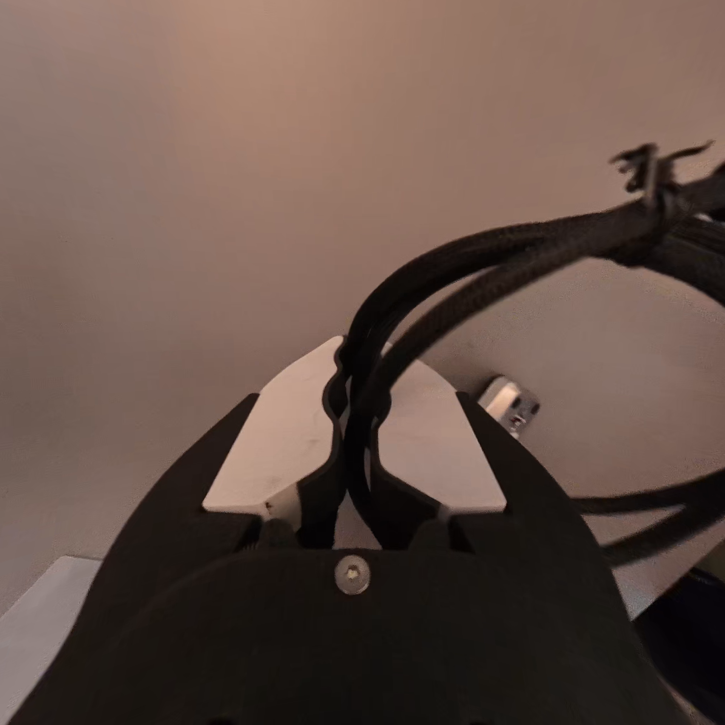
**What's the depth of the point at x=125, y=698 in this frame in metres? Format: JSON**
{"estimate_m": 0.038}

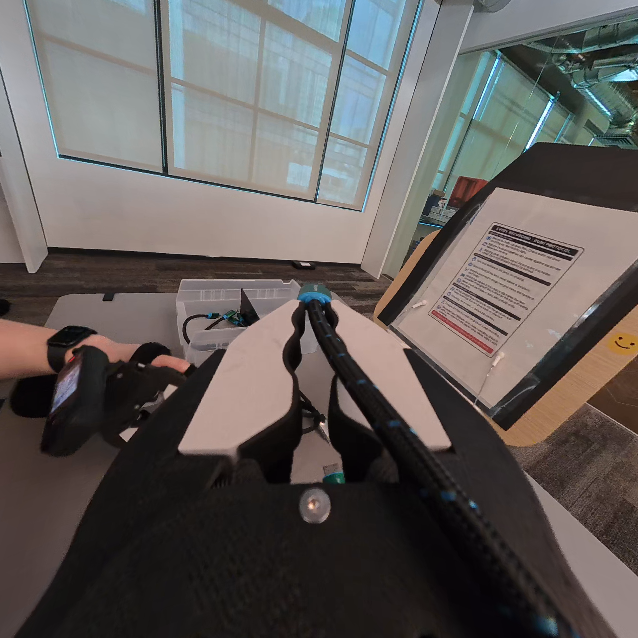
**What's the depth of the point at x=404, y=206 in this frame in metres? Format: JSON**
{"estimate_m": 3.469}

